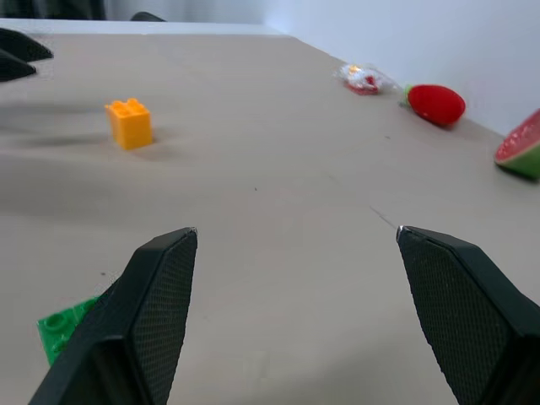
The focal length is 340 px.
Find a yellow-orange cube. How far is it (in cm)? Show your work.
Position in the image: (130, 117)
Edge pixels: (125, 103), (137, 147)
Size in pixels = √((137 − 125)² + (147 − 103)²) = 46 px
Actual size ≈ 4.4 cm
Depth = focal length × actual size / size in pixels = 340 × 4.4 / 46 = 32.5 cm
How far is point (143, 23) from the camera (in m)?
0.770
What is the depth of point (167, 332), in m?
0.073
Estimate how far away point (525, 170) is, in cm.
44.5
